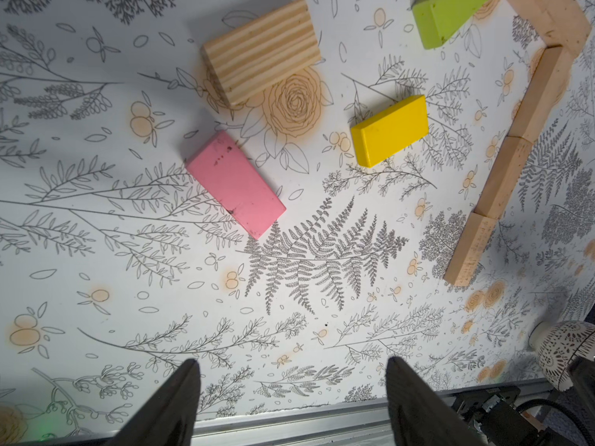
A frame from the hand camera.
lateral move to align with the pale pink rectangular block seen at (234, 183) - 3 cm to the left
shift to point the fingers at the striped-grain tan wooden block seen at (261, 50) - 1 cm to the left and 10 cm up
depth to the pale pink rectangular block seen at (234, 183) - 15 cm
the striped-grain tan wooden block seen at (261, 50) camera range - 14 cm
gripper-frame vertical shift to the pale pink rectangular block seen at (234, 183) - 4 cm up
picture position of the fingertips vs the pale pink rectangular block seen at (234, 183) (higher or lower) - lower
